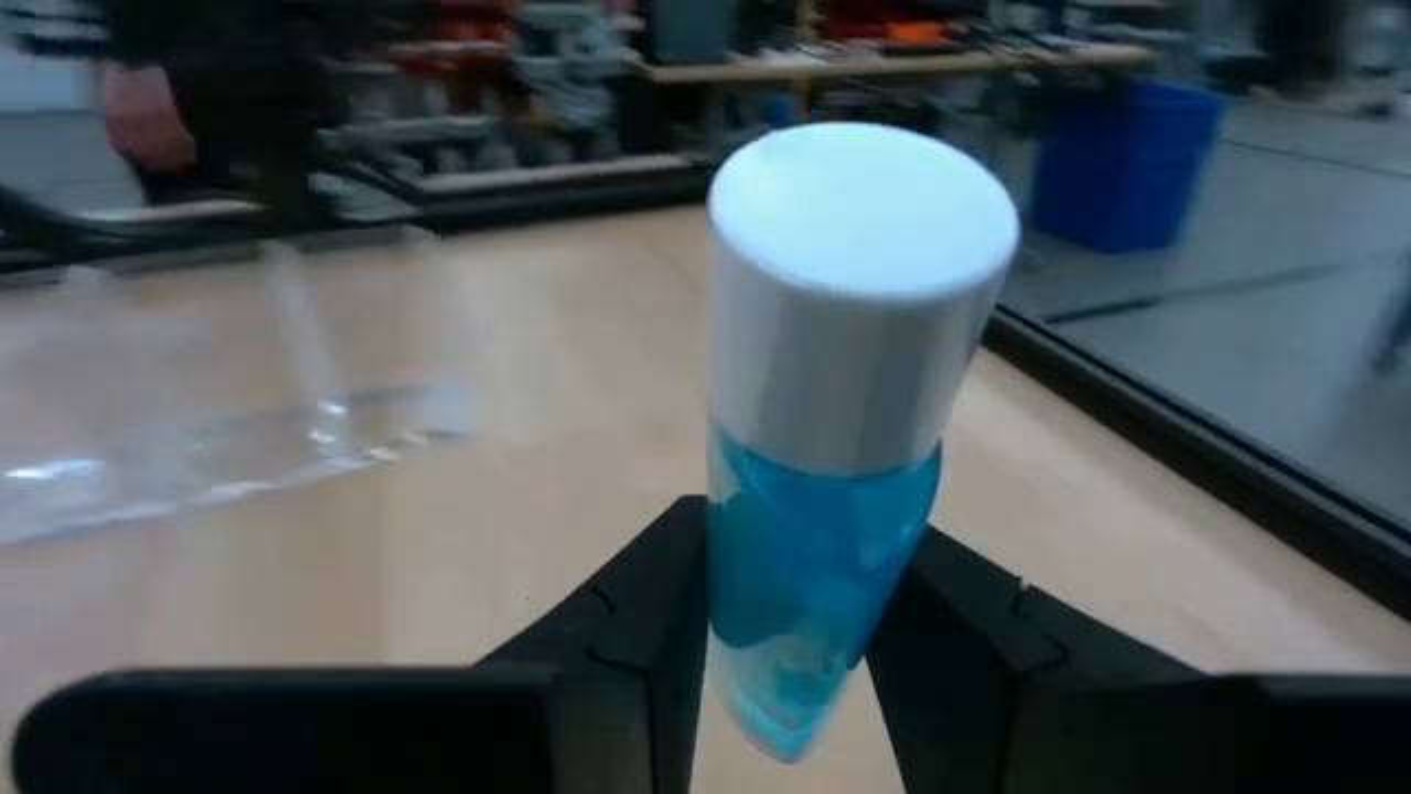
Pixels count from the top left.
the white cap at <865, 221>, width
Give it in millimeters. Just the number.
22
